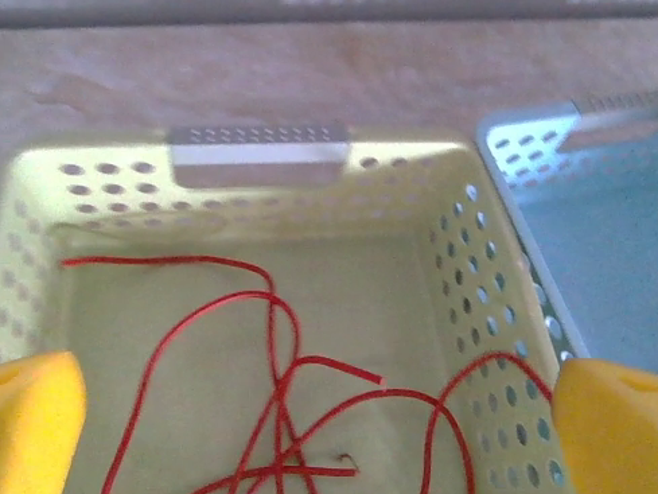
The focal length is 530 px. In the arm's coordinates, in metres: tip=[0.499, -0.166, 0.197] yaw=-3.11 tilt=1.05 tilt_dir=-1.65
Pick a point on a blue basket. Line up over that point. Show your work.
Blue basket: pixel (626, 191)
Spot straight below the gripper: (244, 476)
Error right in the picture ≈ 0.236 m
Error up in the picture ≈ 0.169 m
Picture right, in the arm's axes = (cos(yaw), sin(yaw)) = (cos(-3.11), sin(-3.11)) = (-1.000, -0.032)
Picture up, in the arm's axes = (-sin(yaw), cos(yaw)) = (0.032, -1.000)
Move = error right × picture right + error up × picture up = 0.236 × (-1.000, -0.032) + 0.169 × (0.032, -1.000) = (-0.231, -0.177) m
Target = tip + move = (0.499, -0.166) + (-0.231, -0.177) = (0.268, -0.343) m
Length of the move = √((-0.231)² + (-0.177)²) = 0.291 m
Lined up to begin with (within 0.02 m)? 0.291 ≥ 0.02, so no
